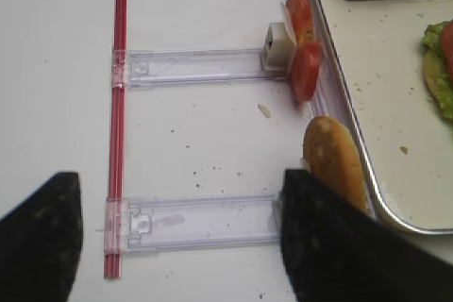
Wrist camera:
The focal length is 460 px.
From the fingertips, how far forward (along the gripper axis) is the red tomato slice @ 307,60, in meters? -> approximately 0.230 meters
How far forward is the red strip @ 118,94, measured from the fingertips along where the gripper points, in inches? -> approximately 10.4 inches
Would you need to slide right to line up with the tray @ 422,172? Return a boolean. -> true
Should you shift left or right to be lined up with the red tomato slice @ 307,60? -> right
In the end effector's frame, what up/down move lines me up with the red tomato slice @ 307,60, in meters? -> down by 0.032 meters
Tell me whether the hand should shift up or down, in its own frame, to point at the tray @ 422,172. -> down
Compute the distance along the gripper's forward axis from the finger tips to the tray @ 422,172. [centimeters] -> approximately 20.2 centimeters
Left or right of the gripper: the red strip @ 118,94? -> left
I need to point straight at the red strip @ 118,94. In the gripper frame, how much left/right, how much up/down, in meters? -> left by 0.050 meters, down by 0.073 meters
